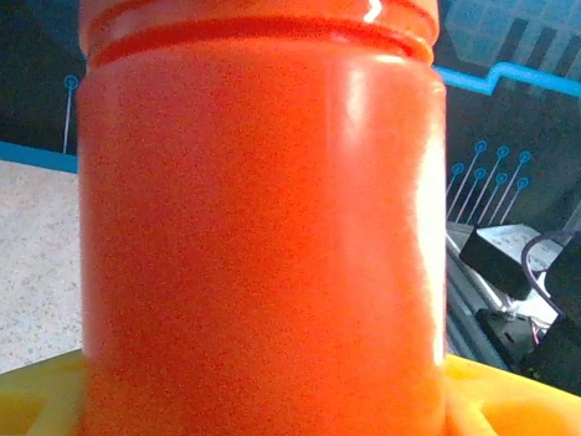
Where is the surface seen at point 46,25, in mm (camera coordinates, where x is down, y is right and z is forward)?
(-225, -286, 535)

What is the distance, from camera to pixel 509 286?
1.967 ft

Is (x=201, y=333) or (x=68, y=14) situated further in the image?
(x=68, y=14)

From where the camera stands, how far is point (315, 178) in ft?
0.164

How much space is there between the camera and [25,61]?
55.1 centimetres

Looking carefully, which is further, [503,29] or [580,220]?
[580,220]

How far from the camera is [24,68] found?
0.555 metres

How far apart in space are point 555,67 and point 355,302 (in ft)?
2.370

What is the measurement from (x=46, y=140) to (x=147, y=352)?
0.639m

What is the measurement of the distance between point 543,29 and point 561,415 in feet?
2.240

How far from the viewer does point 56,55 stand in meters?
0.553

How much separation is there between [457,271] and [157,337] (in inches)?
24.50

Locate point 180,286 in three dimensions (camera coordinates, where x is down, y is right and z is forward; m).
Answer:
(0.007, -0.012, 0.051)

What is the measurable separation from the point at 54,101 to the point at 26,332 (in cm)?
34.2

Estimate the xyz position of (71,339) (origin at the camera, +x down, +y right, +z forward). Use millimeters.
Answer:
(92, -165, 356)

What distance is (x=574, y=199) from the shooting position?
0.764m

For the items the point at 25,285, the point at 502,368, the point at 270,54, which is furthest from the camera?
the point at 502,368

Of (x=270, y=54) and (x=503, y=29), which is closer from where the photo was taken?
(x=270, y=54)

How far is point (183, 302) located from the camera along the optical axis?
0.051 m

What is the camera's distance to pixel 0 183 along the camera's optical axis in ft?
1.649

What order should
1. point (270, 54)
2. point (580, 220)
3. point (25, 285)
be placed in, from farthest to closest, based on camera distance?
1. point (580, 220)
2. point (25, 285)
3. point (270, 54)

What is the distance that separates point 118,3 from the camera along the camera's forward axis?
51 millimetres
